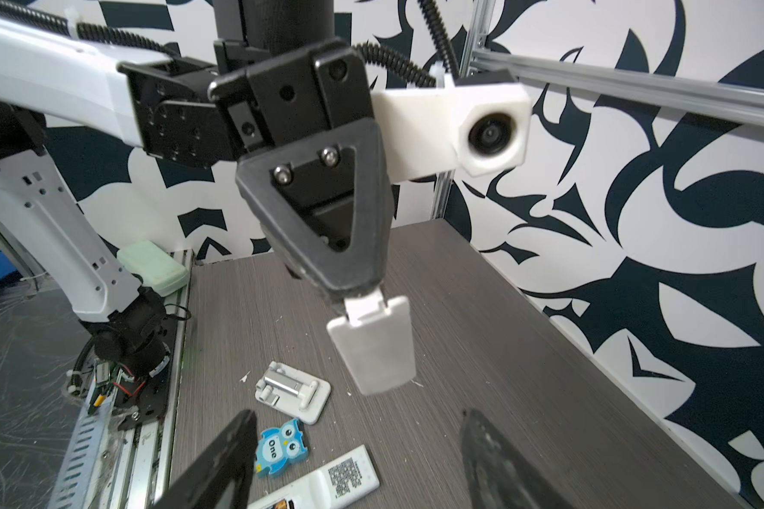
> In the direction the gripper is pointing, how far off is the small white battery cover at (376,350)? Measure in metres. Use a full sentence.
The remaining forward travel before the fingers are even with the small white battery cover is 0.008 metres.
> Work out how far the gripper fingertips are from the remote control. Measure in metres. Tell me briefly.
Distance from the fingertips to the remote control: 0.351 metres.
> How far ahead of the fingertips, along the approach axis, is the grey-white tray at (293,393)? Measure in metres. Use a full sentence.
To be level with the grey-white tray, the gripper must still advance 0.254 metres.
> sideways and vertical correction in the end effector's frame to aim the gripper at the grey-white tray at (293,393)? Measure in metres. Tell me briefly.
The gripper should go 0.102 metres left and 0.291 metres down.
